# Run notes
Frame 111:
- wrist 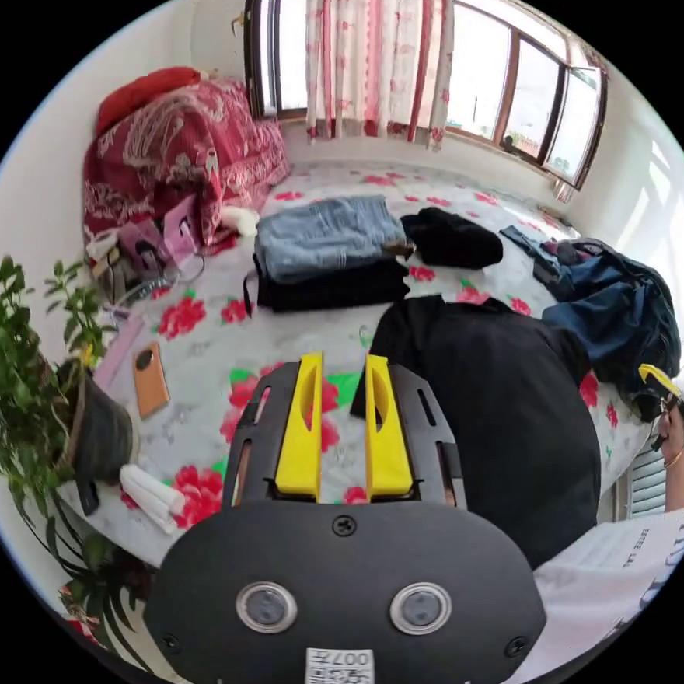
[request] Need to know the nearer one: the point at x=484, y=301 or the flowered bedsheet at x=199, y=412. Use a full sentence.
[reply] Between the point at x=484, y=301 and the flowered bedsheet at x=199, y=412, the lens is nearest to the flowered bedsheet at x=199, y=412.
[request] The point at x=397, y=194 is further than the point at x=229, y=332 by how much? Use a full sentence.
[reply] The depth of the point at x=397, y=194 minus the depth of the point at x=229, y=332 comes out to 61.8 centimetres.
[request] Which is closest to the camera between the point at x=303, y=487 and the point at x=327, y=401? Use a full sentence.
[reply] Of the point at x=303, y=487 and the point at x=327, y=401, the lower depth value goes to the point at x=303, y=487.
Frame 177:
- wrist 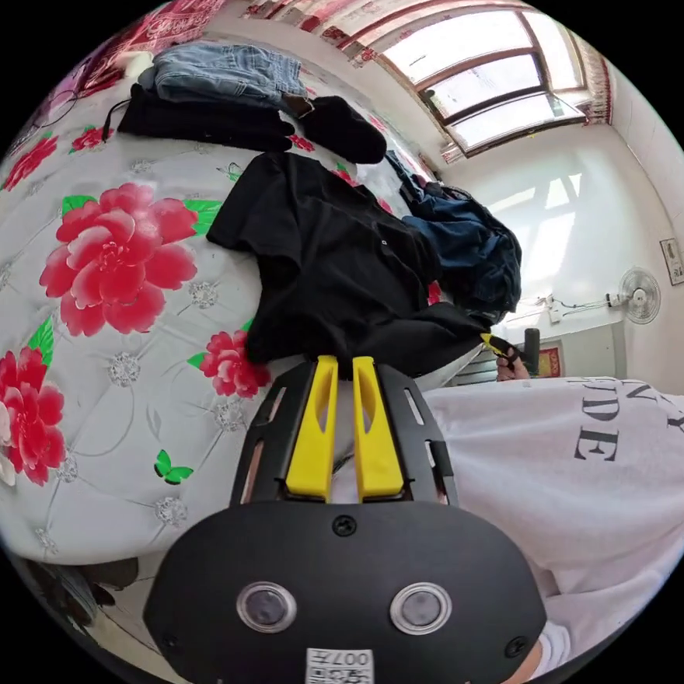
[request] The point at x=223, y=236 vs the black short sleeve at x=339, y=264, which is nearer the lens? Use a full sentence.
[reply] Out of the point at x=223, y=236 and the black short sleeve at x=339, y=264, closest to the camera is the point at x=223, y=236.
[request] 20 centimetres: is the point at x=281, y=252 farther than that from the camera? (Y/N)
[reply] Y
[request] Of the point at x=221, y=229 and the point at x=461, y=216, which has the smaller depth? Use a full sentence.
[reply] Of the point at x=221, y=229 and the point at x=461, y=216, the camera is closer to the point at x=221, y=229.
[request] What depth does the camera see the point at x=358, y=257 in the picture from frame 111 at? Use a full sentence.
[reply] Looking through the camera, the point at x=358, y=257 in the picture from frame 111 is about 48.5 centimetres away.
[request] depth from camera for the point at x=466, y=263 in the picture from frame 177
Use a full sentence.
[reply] Judging by eye, the point at x=466, y=263 in the picture from frame 177 is 80.3 centimetres from the camera.
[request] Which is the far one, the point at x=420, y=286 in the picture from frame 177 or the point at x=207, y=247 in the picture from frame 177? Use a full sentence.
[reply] When the point at x=420, y=286 in the picture from frame 177 and the point at x=207, y=247 in the picture from frame 177 are compared by camera distance, the farther is the point at x=420, y=286 in the picture from frame 177.
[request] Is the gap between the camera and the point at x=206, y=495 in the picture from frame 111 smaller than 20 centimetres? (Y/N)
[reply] N
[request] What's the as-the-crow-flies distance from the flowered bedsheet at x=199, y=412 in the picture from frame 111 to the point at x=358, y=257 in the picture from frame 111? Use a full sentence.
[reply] Going straight from the flowered bedsheet at x=199, y=412 in the picture from frame 111 to the point at x=358, y=257 in the picture from frame 111 covers 48.3 centimetres.
